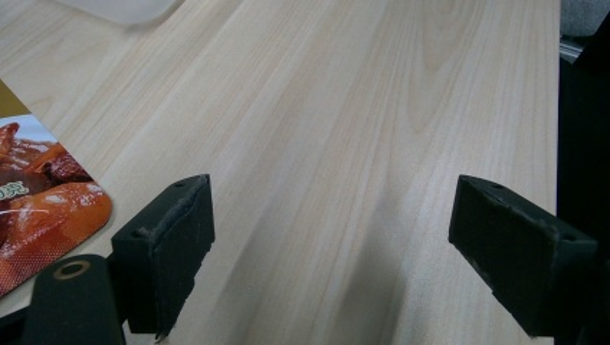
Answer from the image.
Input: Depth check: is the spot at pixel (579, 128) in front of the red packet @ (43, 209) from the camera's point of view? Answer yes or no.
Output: No.
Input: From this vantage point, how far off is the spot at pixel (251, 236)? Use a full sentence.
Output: From the viewpoint of this photo, the spot at pixel (251, 236) is 5.0in away.
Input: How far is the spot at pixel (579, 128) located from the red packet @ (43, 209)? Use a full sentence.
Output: Measured in 3D, the distance from the spot at pixel (579, 128) to the red packet @ (43, 209) is 14.7in.
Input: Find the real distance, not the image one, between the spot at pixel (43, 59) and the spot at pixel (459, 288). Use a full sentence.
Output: The distance separating the spot at pixel (43, 59) and the spot at pixel (459, 288) is roughly 8.8in.
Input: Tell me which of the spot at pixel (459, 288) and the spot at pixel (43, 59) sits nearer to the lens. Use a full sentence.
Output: Of the spot at pixel (459, 288) and the spot at pixel (43, 59), the one in front from the camera's view is the spot at pixel (459, 288).
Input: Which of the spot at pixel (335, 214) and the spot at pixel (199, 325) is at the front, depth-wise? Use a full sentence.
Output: Of the spot at pixel (199, 325) and the spot at pixel (335, 214), the one nearer the lens is the spot at pixel (199, 325).
